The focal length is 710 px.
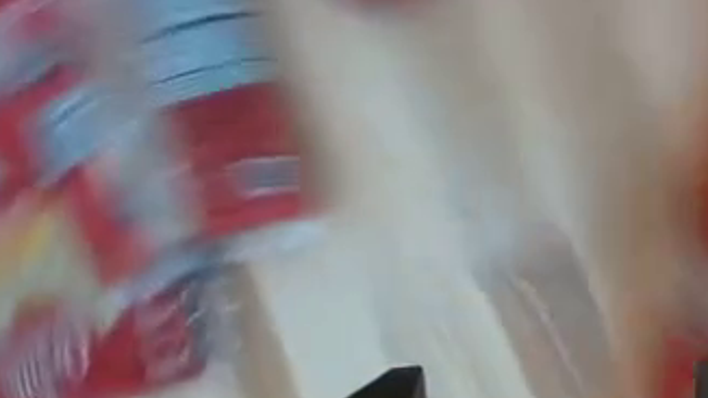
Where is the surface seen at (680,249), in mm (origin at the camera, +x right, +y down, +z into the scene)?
(105, 15, 211)

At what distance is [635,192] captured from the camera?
0.714ft

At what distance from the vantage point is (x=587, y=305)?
8.97 inches

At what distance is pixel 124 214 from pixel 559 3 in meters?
0.199

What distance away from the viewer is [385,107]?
0.260 meters

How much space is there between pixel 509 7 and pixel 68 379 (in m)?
0.255

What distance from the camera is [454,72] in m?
0.246

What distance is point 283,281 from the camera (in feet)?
0.945

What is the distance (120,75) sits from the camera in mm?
318

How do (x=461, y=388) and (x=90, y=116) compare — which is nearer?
(x=461, y=388)

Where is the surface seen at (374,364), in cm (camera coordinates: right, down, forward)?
(0.8, 6.4, 27.0)

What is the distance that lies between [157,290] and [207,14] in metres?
0.114

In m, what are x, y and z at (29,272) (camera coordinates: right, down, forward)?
(-0.144, 0.035, 0.349)

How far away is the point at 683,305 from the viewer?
0.695ft

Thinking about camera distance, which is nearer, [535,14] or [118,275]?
[535,14]

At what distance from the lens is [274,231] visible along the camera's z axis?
0.946ft

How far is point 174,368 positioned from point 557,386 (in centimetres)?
16.5

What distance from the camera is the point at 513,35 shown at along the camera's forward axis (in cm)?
23.5

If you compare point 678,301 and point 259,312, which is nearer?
point 678,301

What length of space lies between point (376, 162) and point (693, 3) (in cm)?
12.0

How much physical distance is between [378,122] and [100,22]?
5.23 inches
